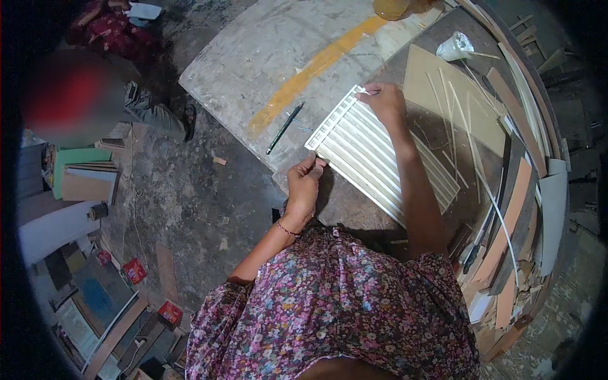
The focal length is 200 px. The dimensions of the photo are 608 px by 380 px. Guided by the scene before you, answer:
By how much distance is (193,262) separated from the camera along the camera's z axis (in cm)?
147.0

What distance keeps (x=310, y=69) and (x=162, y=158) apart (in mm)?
1584

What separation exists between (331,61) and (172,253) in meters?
2.031

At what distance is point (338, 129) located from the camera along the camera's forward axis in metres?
0.363

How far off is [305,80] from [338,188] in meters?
0.265

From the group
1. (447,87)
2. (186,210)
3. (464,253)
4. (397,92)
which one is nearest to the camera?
(397,92)

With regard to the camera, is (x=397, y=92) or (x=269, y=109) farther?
(x=269, y=109)

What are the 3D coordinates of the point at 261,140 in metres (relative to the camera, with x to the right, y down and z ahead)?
(-0.122, -0.129, 0.425)

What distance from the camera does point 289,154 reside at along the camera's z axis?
43.4 cm

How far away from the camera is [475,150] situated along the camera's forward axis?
0.357 metres

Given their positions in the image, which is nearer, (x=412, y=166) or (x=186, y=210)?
(x=412, y=166)

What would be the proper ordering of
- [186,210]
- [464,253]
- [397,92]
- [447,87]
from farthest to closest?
[186,210]
[464,253]
[447,87]
[397,92]

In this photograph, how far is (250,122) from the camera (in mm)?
418

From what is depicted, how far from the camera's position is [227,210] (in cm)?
135.1

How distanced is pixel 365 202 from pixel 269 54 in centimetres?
42.7

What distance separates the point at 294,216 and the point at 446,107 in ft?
1.345

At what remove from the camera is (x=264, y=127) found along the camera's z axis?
42.0 cm

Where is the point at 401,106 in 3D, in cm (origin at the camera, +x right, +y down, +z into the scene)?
(14.5, -15.2, 27.9)

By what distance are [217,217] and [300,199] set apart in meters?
1.288

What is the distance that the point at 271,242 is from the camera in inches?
12.02

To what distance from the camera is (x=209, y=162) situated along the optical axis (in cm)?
129.1

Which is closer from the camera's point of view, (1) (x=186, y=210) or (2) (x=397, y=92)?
(2) (x=397, y=92)

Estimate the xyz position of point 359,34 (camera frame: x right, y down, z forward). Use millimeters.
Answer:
(117, -426, 368)
